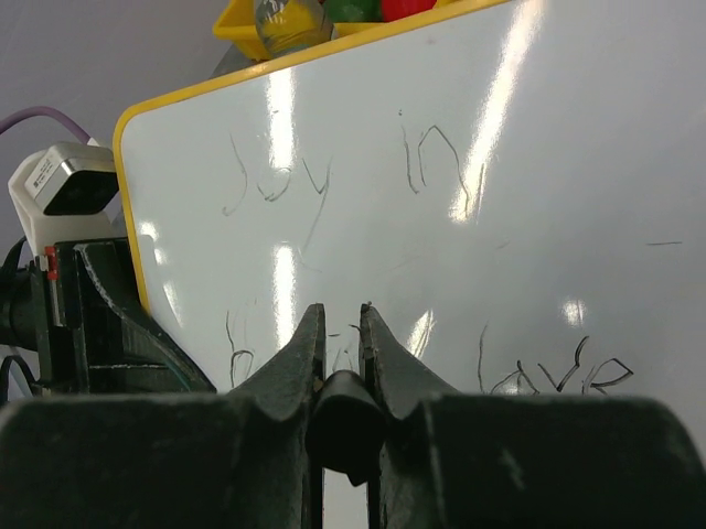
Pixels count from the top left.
- What is the depth value of the spot at (152, 278)? No need to be exact.
- Approximately 27 centimetres
- Measure the straight-line distance from the spot at (445, 159) to the spot at (388, 140). No need to be exact.
- Approximately 3 centimetres
- distance camera the spot at (410, 175)
No need to be exact.
- Approximately 20 centimetres
